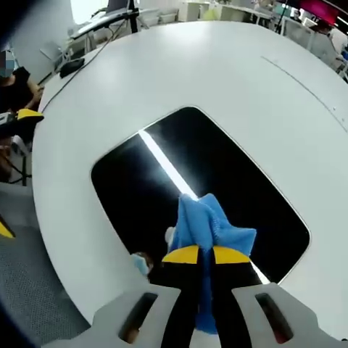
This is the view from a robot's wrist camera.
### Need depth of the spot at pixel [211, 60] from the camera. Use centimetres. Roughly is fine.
25

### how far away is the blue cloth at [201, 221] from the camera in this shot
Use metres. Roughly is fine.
0.11

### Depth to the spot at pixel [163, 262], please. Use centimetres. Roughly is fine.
8

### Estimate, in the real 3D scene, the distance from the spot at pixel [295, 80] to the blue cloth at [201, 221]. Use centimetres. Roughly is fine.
38

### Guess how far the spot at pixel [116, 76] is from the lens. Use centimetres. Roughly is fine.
25

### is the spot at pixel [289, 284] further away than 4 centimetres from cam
yes

